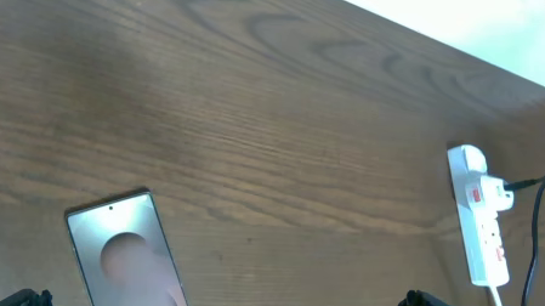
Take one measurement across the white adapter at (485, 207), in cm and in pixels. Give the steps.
Actual span: about 20.1 cm
Edges: (475, 147), (500, 285)
Apparent span = sqrt((500 - 475)^2 + (285 - 147)^2) = 140 px
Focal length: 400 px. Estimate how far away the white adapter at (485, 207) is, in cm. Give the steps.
Depth = focal length * actual span / apparent span = 400 * 20.1 / 140 = 57.4 cm
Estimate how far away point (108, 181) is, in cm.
35.8
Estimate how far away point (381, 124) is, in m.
0.557
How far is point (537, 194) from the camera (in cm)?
68.1
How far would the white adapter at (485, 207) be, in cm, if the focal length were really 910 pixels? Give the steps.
Depth = focal length * actual span / apparent span = 910 * 20.1 / 140 = 130.7 cm
